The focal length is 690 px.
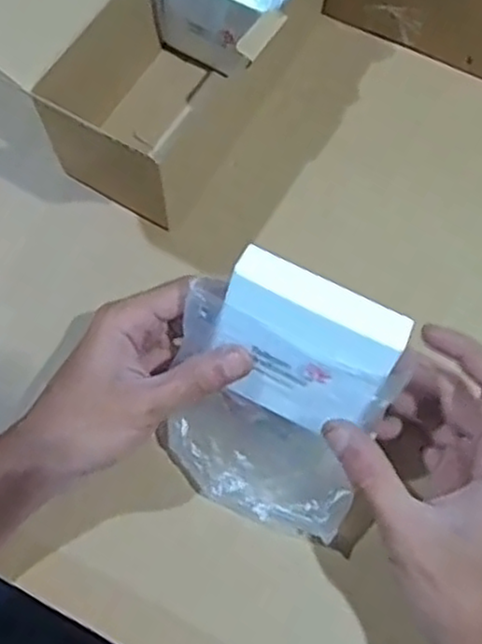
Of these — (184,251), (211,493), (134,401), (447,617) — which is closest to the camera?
(447,617)

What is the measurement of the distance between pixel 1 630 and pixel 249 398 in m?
0.285

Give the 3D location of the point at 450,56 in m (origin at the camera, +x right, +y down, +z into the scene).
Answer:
(0.157, -0.198, 0.489)

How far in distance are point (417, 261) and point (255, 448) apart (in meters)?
0.168

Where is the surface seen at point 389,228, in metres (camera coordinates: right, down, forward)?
(0.100, -0.064, 0.459)

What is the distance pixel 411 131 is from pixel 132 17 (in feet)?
0.683

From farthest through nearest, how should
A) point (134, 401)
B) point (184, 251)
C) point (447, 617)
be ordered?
point (184, 251)
point (134, 401)
point (447, 617)

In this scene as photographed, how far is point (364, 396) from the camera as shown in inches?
13.38

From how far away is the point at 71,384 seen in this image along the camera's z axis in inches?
14.14

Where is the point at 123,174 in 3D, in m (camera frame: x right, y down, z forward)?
(-0.075, -0.094, 0.427)

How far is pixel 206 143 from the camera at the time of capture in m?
0.478

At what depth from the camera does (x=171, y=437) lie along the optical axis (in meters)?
0.396

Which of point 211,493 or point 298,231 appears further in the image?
point 298,231

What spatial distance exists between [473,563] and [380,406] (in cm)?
7.7

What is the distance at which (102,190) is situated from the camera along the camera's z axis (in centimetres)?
43.4

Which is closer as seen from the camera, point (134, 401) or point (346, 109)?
point (134, 401)

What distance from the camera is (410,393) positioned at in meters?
0.386

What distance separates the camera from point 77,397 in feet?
1.171

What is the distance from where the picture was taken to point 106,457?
0.356 metres

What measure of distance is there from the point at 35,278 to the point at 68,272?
0.90 inches

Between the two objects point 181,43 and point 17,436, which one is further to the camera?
point 181,43

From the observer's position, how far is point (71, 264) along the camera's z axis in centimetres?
45.7

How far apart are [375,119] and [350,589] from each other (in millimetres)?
304
